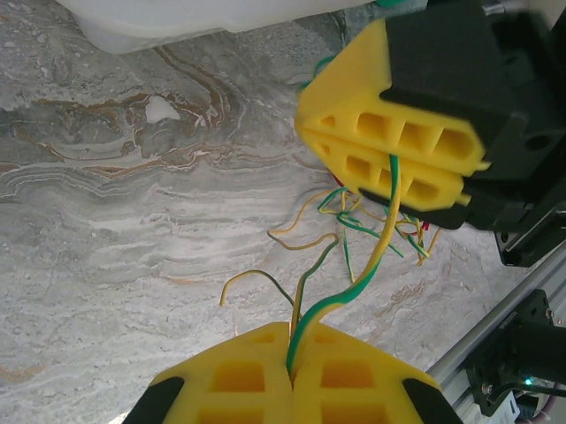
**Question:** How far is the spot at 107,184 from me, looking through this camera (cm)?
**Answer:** It's about 20.7cm away.

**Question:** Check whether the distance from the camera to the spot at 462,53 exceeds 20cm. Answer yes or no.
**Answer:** No

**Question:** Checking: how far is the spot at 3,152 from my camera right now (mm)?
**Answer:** 181mm, roughly.

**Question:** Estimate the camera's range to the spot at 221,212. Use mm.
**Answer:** Close to 244mm.

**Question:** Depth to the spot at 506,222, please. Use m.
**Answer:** The depth is 0.115m.

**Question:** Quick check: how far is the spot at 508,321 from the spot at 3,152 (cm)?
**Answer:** Roughly 52.1cm in a straight line.

